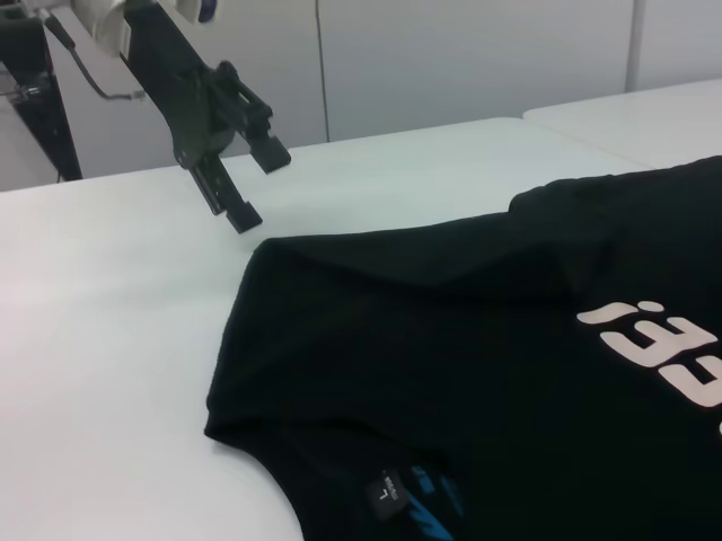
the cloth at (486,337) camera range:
15 inches
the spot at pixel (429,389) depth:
13 inches
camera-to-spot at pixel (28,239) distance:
22 inches
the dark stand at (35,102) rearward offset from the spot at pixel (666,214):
39 inches
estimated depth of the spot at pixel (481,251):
18 inches
